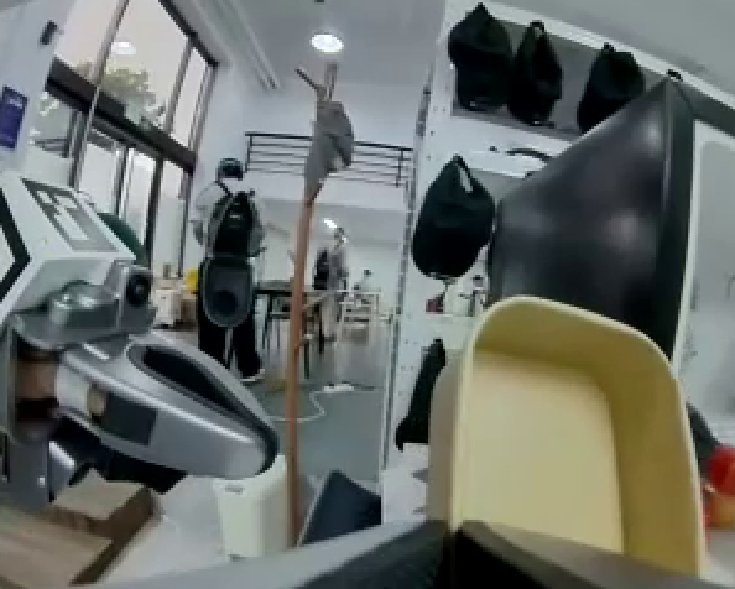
The nearer to the camera, of point (414, 241) and the container located at (565, 446), is the container located at (565, 446).
The camera sees point (637, 345) at a depth of 13.1 centimetres.
Looking at point (251, 471) and point (518, 25), the one further back is point (518, 25).
Point (733, 149) lies at roughly 15.7 centimetres from the camera.
